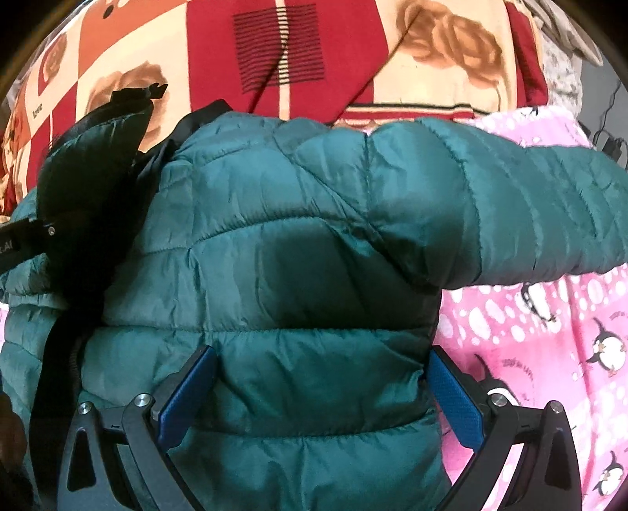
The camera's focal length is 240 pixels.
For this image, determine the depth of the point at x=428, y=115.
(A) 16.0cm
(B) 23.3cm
B
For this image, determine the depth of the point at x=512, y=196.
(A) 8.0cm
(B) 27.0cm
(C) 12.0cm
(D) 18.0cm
A
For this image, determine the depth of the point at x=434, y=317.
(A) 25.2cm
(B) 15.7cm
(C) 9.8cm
C
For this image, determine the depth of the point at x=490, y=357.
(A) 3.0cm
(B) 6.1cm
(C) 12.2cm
C
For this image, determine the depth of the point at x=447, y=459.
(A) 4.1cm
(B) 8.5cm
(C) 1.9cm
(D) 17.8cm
B
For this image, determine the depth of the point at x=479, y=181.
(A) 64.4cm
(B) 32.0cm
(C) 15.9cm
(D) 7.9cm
D
